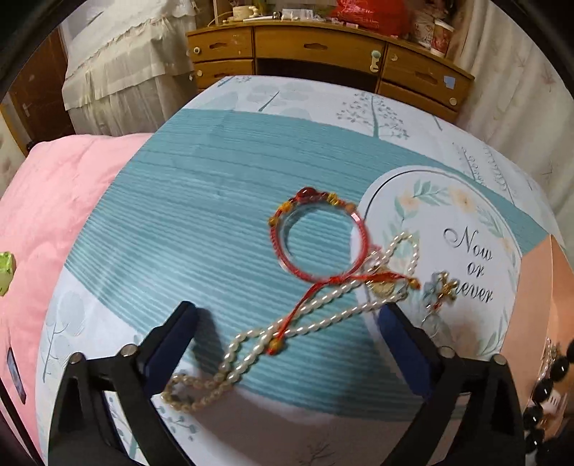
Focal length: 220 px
the point at [443, 337]-to-point at [371, 119] depth gap	10.7 cm
the point at [258, 352] → the point at [204, 294] length	4.5 cm
the point at [452, 320] distance to camera	10.7 cm
sensor-to-point at [406, 124] distance	21.2 cm
the point at [305, 201] observed depth	14.6 cm
the point at [204, 294] z-depth	11.8 cm
point-to-point distance the point at [452, 320]–the point at [443, 337]	1.4 cm
